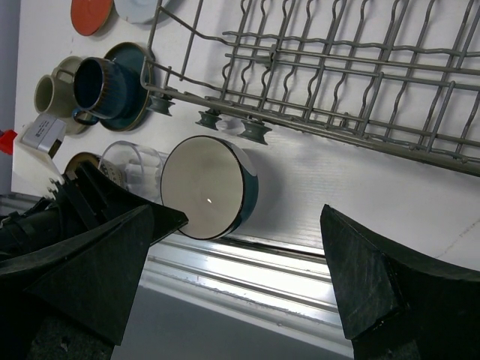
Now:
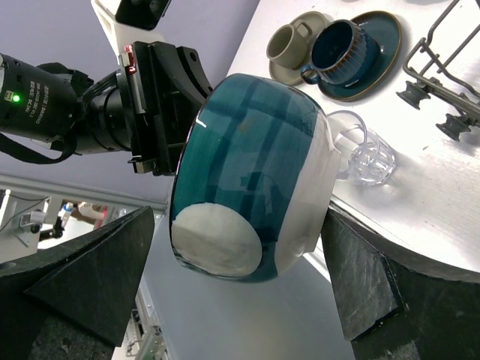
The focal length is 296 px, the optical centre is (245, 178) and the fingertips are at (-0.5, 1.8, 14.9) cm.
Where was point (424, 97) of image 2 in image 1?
[169, 104]
